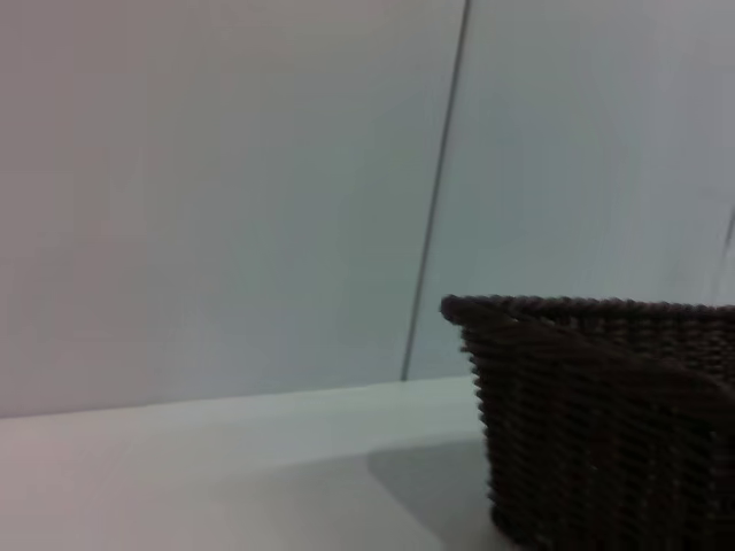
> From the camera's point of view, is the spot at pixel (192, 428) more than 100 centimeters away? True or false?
false
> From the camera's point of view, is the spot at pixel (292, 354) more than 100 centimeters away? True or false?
false
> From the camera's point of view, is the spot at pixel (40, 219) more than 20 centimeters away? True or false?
true
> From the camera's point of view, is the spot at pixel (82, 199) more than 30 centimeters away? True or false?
true
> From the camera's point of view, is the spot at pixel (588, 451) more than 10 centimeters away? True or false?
true
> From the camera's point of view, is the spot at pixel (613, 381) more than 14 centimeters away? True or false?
true
